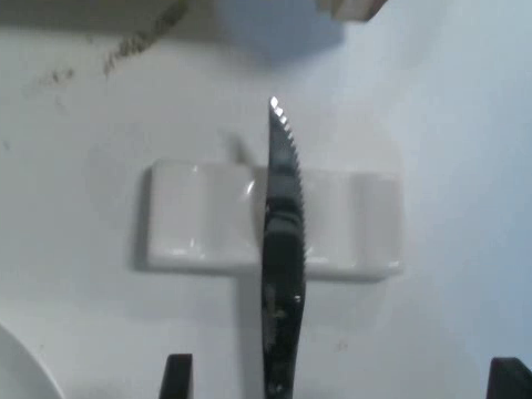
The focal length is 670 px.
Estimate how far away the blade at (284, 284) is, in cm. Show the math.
Actual size ≈ 1.7 cm
Endpoints: (261, 284), (305, 284)
Size in the image = 305 − 261 = 44 px
Depth = focal length × actual size ÷ size in the image = 670 × 1.7 ÷ 44 = 25.9 cm
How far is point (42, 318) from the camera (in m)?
0.259
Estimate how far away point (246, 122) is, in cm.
27.9
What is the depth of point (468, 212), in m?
0.284
